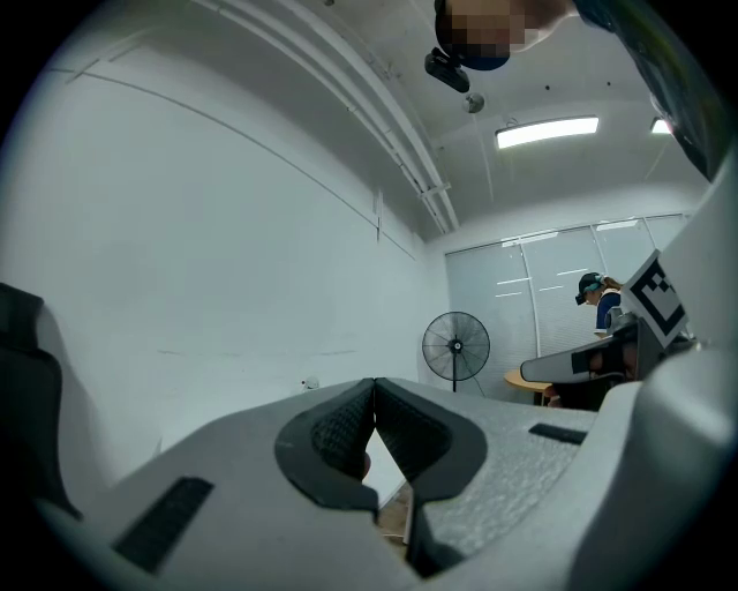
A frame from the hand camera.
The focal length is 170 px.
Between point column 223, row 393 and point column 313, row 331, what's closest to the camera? point column 223, row 393
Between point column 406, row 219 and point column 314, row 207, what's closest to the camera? point column 314, row 207
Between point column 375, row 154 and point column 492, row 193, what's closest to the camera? point column 375, row 154
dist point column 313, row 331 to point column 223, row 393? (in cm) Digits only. 51.5
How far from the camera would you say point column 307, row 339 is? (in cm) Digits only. 87.3
